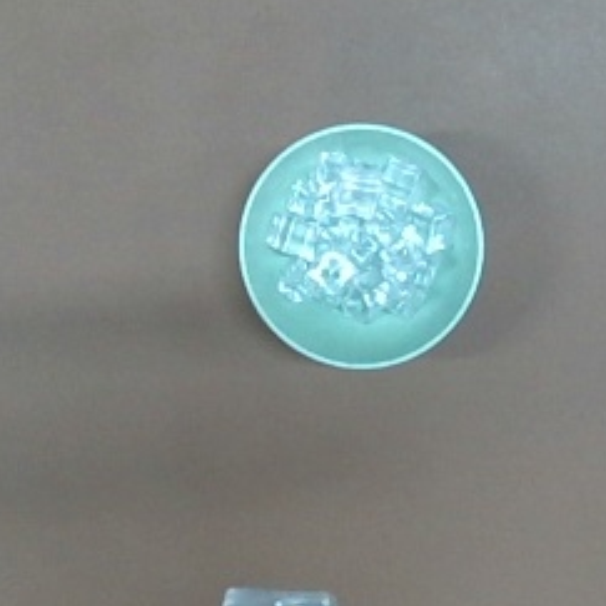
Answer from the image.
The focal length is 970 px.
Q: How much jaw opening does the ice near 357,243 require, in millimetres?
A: About 99 millimetres, judging by the image.
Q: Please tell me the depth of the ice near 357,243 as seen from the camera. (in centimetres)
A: Roughly 56.5 centimetres from the viewpoint.
